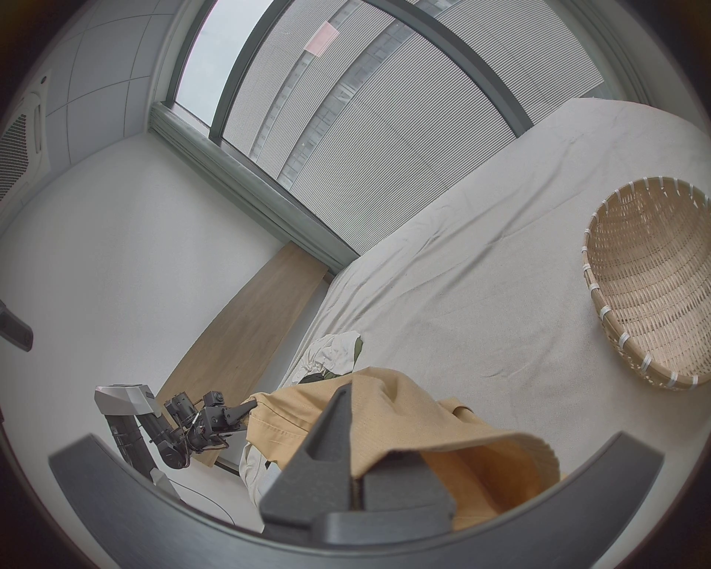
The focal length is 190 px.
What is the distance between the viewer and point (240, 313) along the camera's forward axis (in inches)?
39.48

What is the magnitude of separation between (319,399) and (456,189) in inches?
39.33

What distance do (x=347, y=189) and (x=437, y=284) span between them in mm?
998

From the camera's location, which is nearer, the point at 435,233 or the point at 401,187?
the point at 435,233

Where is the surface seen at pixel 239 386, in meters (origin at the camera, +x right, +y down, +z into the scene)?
(-0.587, 0.513, 0.819)

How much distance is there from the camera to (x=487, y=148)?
2.544ft

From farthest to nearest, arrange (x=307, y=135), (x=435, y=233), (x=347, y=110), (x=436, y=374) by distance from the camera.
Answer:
(x=307, y=135) → (x=347, y=110) → (x=435, y=233) → (x=436, y=374)

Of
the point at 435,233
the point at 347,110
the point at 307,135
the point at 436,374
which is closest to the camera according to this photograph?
the point at 436,374

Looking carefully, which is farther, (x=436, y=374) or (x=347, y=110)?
(x=347, y=110)

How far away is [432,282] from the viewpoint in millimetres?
503

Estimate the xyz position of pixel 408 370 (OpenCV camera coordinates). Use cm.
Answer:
(11.3, 17.8, 37.5)

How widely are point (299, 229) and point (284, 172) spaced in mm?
447

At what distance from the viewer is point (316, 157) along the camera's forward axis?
3.653 feet

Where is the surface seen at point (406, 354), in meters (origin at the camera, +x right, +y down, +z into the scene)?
(0.116, 0.155, 0.412)

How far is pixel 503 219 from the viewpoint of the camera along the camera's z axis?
412 millimetres

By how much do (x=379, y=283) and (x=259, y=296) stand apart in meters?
0.779

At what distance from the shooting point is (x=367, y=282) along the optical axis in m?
0.909

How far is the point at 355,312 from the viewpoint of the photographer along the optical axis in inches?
30.73

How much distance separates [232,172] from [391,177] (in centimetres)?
113.5

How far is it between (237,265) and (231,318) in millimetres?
409

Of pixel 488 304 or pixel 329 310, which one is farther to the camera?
pixel 329 310

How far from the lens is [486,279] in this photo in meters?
0.356

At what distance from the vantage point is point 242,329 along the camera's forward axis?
0.971m
